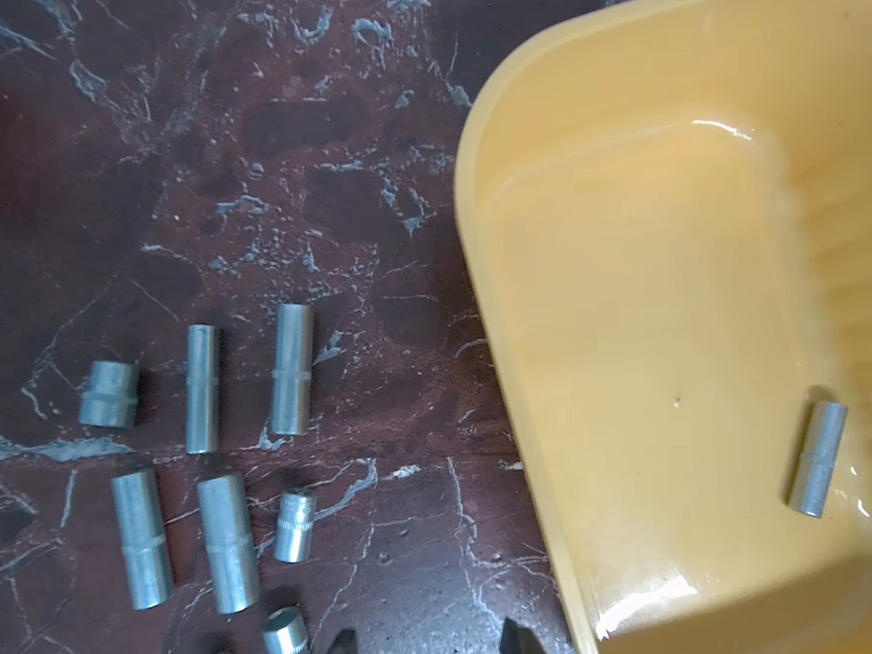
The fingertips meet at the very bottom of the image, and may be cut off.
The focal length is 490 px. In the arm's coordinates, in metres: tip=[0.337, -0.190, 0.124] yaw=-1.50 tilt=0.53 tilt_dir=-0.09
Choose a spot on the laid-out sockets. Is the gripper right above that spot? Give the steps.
Laid-out sockets: at (229, 537)
Spot straight below the gripper: (408, 517)
Offset right in the picture ≈ -0.068 m
Offset up in the picture ≈ -0.002 m
Picture right, in the arm's axes = (cos(yaw), sin(yaw)) = (cos(-1.50), sin(-1.50)) = (0.071, -0.997)
Picture up, in the arm's axes = (-sin(yaw), cos(yaw)) = (0.997, 0.071)
Move = offset right × picture right + offset up × picture up = -0.068 × (0.071, -0.997) + (-0.002) × (0.997, 0.071) = (-0.007, 0.068) m
Target = tip + move = (0.337, -0.190) + (-0.007, 0.068) = (0.330, -0.122) m
Length of the move = √((-0.007)² + 0.068²) = 0.068 m
Lined up (within 0.02 m)? 0.068 ≥ 0.02, so no
